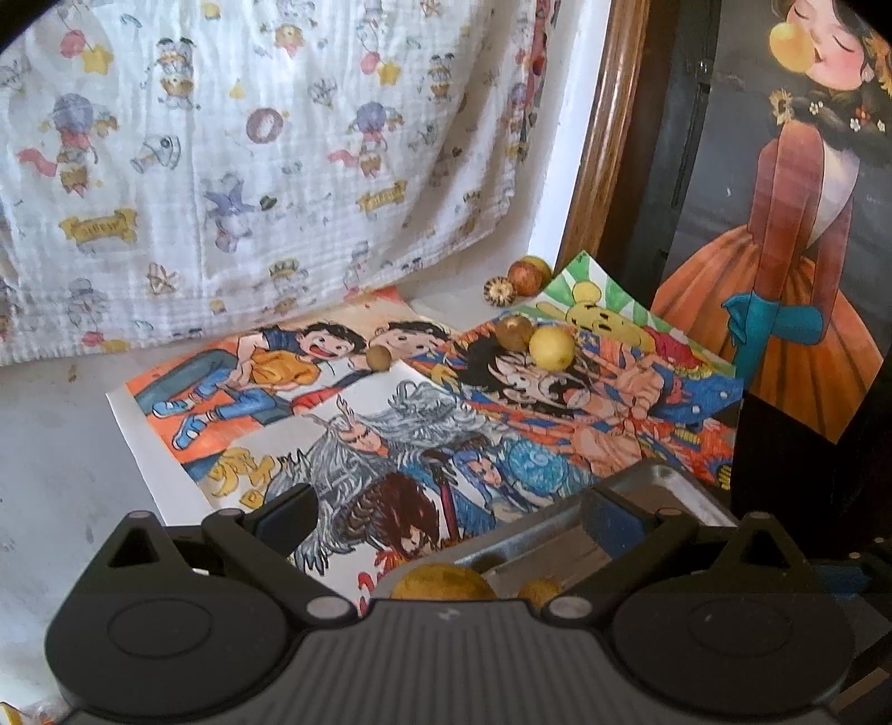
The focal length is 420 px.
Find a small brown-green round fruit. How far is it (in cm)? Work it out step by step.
Pixel: (515, 330)
Edge pixels: (494, 326), (530, 338)
Size in pixels = √((530 − 494)² + (338 − 326)²) = 38 px
True size ≈ 4.9 cm
Depth = focal length × true size / size in pixels = 420 × 4.9 / 38 = 54.2 cm
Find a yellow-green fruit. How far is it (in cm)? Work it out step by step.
Pixel: (552, 346)
Edge pixels: (529, 348), (575, 348)
Size in pixels = 575 − 529 = 46 px
True size ≈ 5.5 cm
Depth = focal length × true size / size in pixels = 420 × 5.5 / 46 = 50.2 cm
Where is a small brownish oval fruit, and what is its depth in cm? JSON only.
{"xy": [432, 582], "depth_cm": 18.9}
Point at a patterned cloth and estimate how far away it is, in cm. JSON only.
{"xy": [205, 167], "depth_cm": 27.2}
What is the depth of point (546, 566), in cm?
25.6
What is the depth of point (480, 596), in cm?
18.4
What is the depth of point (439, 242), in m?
0.552
